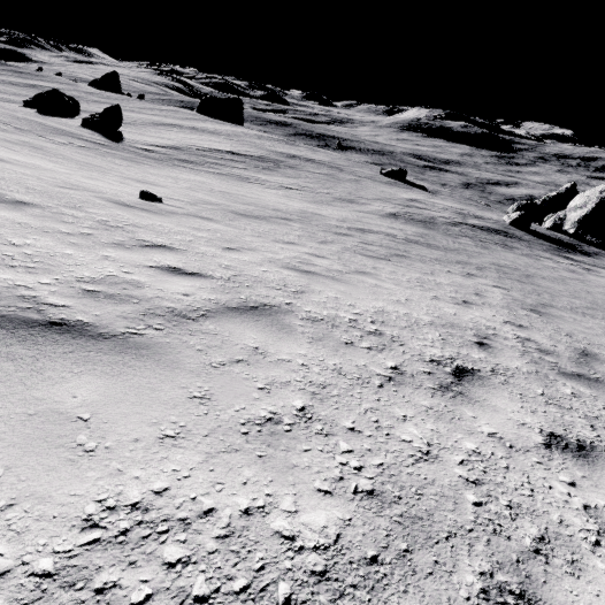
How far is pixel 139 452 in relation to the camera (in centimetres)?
162

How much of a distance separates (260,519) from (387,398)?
1.57m

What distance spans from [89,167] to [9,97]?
58.7 meters

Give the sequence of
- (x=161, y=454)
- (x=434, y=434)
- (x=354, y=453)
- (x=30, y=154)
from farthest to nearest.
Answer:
1. (x=30, y=154)
2. (x=434, y=434)
3. (x=354, y=453)
4. (x=161, y=454)

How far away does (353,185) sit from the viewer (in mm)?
28729

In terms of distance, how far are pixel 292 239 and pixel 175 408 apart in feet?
25.6

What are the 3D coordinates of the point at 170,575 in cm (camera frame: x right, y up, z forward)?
(-43, -89, 118)

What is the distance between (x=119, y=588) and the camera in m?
1.10

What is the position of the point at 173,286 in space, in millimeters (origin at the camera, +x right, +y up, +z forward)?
(-1302, 155, 3728)

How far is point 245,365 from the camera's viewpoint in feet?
8.80

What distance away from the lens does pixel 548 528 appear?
197 centimetres

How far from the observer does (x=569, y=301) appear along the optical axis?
1110 centimetres

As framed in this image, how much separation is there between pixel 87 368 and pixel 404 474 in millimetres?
1875

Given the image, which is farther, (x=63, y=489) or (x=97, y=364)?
(x=97, y=364)

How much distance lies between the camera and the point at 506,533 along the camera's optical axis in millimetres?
1840

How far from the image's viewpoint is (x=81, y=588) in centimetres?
107

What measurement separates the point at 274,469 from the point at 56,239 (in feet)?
12.6

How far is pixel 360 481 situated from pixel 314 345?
157 cm

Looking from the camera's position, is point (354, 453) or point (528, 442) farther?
point (528, 442)

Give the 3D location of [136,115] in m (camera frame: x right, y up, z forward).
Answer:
(-25.87, 29.13, 58.20)

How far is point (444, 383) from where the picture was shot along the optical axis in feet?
11.1

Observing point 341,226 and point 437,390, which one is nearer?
point 437,390

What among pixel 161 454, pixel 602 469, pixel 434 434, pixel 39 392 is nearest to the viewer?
pixel 161 454
